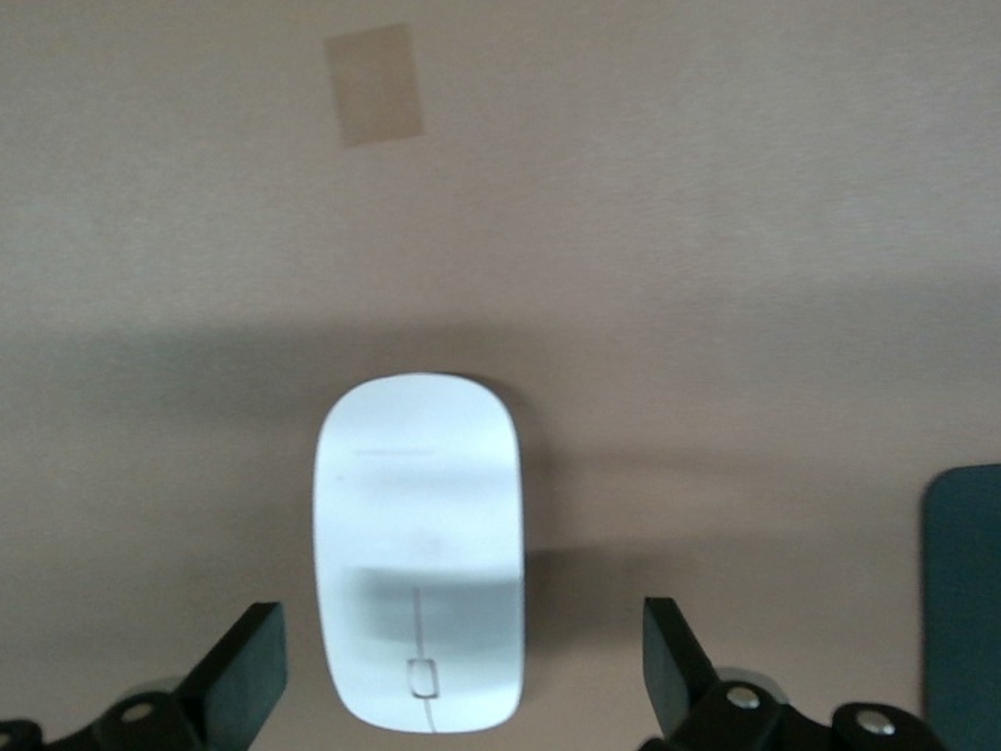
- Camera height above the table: 17.4 centimeters
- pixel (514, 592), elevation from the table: 1.6 centimeters
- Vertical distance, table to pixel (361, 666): 1.8 centimeters
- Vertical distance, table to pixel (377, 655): 1.8 centimeters
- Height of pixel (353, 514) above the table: 1.6 centimeters
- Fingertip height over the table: 2.3 centimeters
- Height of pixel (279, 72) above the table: 0.0 centimeters
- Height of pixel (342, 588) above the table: 1.8 centimeters
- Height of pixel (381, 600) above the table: 1.8 centimeters
